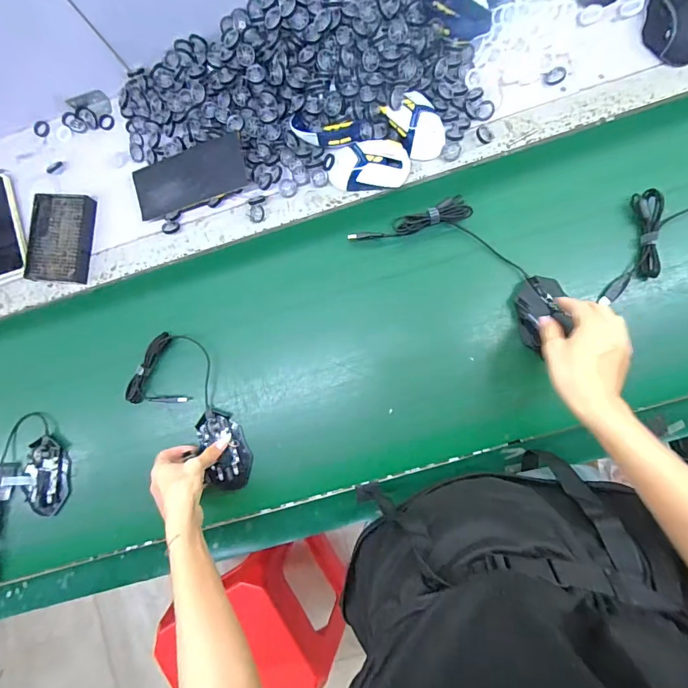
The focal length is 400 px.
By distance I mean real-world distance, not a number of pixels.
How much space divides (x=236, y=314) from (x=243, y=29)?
0.394m

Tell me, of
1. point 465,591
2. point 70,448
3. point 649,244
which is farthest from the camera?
point 70,448

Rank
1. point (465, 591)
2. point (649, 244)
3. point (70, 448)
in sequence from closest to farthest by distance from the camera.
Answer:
point (465, 591) < point (649, 244) < point (70, 448)

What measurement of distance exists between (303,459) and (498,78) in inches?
24.30

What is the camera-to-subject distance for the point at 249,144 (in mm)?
585

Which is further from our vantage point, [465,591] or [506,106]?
[506,106]

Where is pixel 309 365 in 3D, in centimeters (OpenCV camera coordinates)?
(-5.1, 3.2, 58.3)

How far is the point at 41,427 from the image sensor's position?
2.014ft

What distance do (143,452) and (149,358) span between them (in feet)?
0.646

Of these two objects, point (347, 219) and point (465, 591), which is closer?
point (465, 591)

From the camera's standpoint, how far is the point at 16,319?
0.637 metres

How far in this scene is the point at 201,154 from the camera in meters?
0.588

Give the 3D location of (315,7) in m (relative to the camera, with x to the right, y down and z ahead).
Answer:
(-0.038, -0.443, 0.522)

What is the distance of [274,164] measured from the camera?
1.949 ft

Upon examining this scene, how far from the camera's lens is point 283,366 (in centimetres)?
59.0

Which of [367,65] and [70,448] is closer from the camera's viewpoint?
[367,65]

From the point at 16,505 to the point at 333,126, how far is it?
0.732 metres

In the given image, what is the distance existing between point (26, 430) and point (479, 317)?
0.710 meters

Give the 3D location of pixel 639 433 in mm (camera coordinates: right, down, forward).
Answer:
(279, 84, 374)

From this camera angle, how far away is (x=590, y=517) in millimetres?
383

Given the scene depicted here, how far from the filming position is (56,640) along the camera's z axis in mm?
1255

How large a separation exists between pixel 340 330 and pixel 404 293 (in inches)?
4.25

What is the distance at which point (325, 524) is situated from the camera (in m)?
0.567
